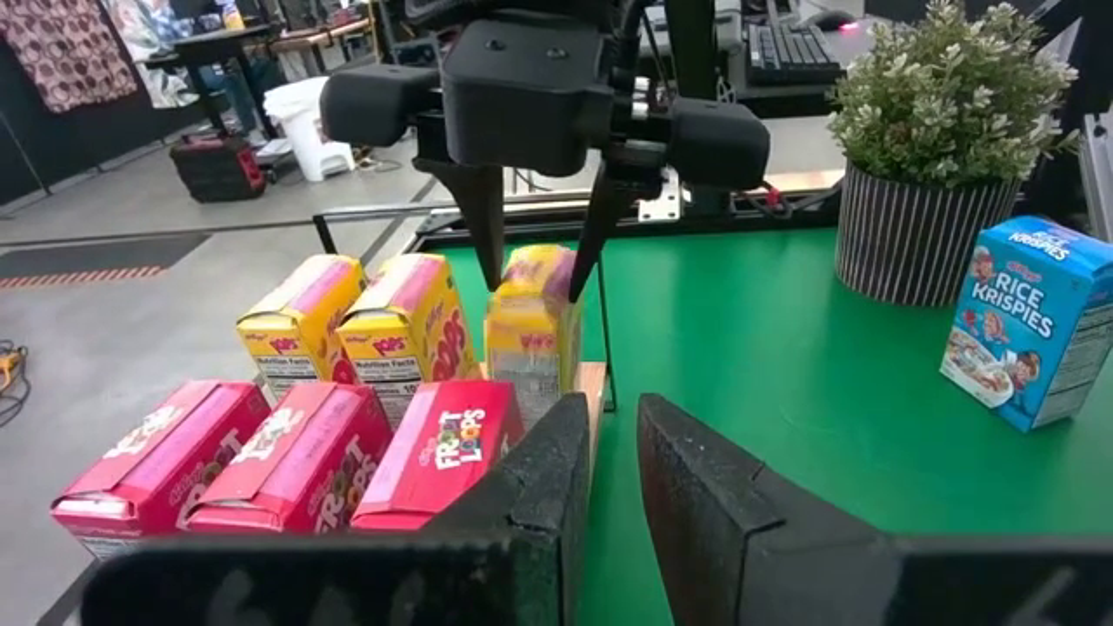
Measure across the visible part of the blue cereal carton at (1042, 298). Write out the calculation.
Actual span ≈ 13.0 cm
Endpoints: (1005, 417), (1065, 228)
Span in pixels = sqrt((1065 - 1005)^2 + (417 - 228)^2) = 198 px
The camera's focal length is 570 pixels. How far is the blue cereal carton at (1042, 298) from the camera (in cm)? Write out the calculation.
Depth = focal length * actual span / span in pixels = 570 * 13.0 / 198 = 37.4 cm
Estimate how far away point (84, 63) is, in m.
4.772
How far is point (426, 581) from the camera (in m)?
0.036
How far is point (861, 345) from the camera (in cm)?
47.3
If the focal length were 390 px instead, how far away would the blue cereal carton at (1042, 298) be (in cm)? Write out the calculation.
Depth = focal length * actual span / span in pixels = 390 * 13.0 / 198 = 25.6 cm
